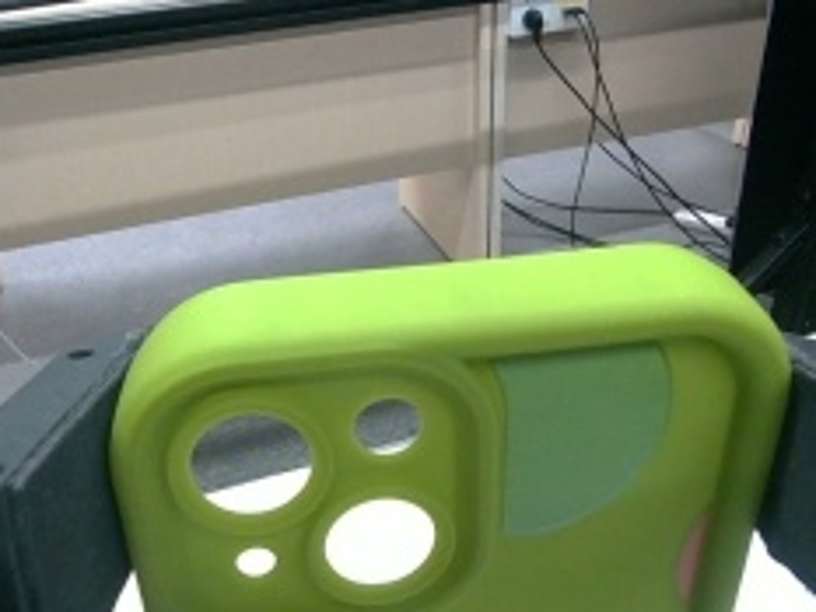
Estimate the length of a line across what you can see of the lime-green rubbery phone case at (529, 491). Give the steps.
True span ~ 7.4 cm
Endpoints: (117, 491), (761, 491)
Apparent span = 761 - 117 = 644 px
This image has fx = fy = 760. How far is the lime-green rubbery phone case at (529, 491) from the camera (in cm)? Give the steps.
Depth = focal length * true span / apparent span = 760 * 7.4 / 644 = 8.7 cm
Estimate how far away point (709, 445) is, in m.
0.09
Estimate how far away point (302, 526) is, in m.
0.09
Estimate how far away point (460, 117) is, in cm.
160.3
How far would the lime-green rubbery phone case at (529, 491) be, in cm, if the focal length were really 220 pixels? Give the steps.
Depth = focal length * true span / apparent span = 220 * 7.4 / 644 = 2.5 cm
